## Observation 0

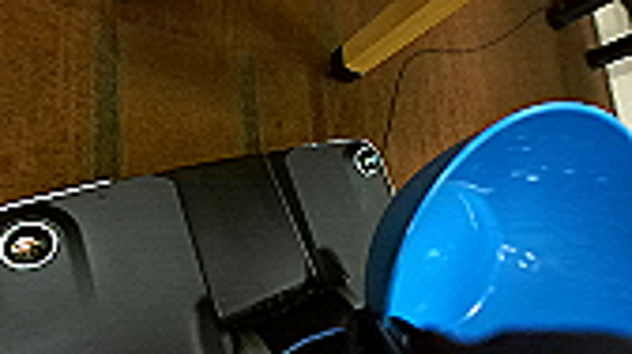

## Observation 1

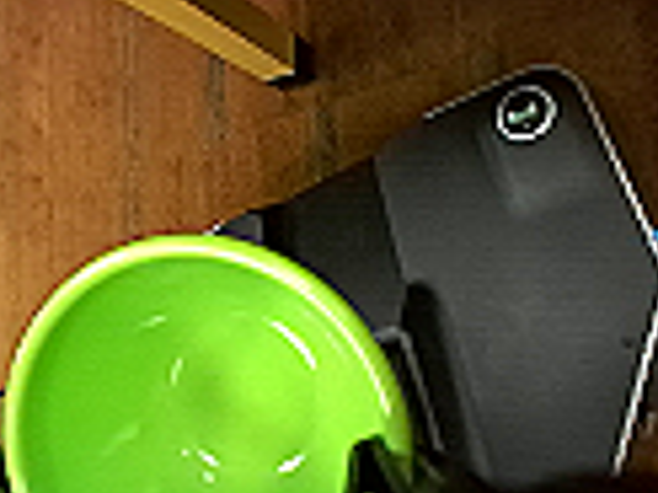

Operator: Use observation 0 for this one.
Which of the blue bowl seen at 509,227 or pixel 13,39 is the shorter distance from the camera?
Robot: the blue bowl seen at 509,227
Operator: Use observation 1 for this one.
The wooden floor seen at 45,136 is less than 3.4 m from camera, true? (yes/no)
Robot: yes
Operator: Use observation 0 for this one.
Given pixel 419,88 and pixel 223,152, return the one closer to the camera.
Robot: pixel 223,152
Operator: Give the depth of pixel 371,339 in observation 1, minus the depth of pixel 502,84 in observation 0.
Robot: -1.425 m
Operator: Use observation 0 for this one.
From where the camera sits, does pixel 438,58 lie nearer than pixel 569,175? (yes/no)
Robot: no
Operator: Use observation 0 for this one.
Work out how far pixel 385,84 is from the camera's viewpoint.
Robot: 1.204 m
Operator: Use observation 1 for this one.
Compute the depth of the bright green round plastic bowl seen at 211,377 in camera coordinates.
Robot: 0.169 m
